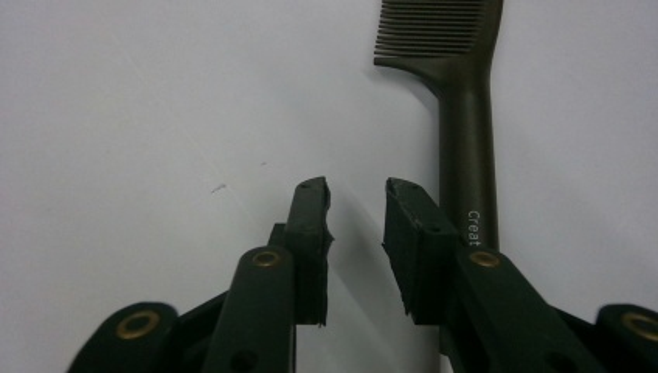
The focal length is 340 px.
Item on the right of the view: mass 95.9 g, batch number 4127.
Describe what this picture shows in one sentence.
A dark comb lies on a plain pale surface, with its teeth toward the top and the black jaws of a gripper in the foreground.
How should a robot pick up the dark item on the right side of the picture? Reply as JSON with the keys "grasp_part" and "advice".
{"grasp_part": "handle", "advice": "Close gently across the sides of the handle and avoid squeezing or bending the thin teeth."}
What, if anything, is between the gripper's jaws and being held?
Nothing, the jaws are empty.
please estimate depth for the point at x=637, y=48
About 0.143 m.
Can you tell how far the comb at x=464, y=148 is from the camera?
It's about 0.117 m away.
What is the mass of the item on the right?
95.9 g
